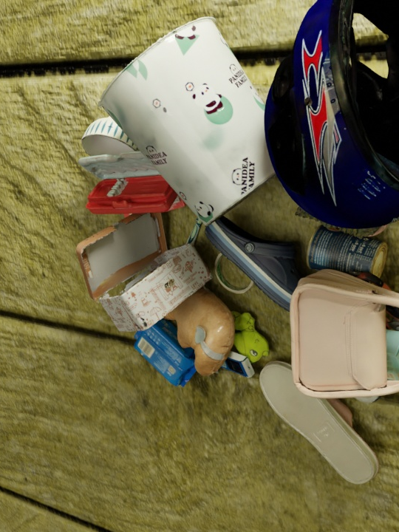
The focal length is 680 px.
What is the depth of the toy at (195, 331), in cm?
129.3
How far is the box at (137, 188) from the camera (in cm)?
122.5
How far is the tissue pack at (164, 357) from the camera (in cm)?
137.8
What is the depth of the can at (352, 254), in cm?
108.5
